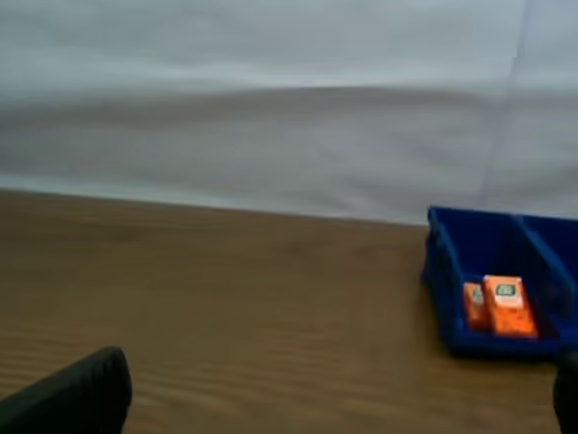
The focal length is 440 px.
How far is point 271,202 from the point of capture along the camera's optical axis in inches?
24.83

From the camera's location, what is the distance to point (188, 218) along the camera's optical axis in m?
0.61

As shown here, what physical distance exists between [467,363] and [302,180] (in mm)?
329

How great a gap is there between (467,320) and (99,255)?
395mm

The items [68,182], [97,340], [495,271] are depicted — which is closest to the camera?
[97,340]

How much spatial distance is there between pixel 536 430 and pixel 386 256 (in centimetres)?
26.0

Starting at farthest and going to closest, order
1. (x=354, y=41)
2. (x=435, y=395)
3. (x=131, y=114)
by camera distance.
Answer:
1. (x=131, y=114)
2. (x=354, y=41)
3. (x=435, y=395)

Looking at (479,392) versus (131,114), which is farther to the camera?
(131,114)

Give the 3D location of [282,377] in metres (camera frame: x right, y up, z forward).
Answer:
(-0.004, -0.128, 0.353)

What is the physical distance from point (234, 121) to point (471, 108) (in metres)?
0.31

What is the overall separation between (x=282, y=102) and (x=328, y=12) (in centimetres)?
12.1

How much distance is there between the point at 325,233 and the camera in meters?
0.59

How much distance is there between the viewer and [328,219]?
0.62 m

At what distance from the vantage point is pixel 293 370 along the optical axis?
361 mm

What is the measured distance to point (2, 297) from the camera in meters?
0.43

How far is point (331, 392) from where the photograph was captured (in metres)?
0.34

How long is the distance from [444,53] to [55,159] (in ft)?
1.76

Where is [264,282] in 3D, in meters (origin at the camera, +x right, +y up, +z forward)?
(-0.024, -0.070, 0.475)

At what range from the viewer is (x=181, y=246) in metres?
0.54

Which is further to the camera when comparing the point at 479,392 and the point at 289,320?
the point at 289,320

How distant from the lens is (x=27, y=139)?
630mm

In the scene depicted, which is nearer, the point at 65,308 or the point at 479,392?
the point at 479,392

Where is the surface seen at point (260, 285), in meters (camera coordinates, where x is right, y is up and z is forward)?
(-0.028, -0.071, 0.469)
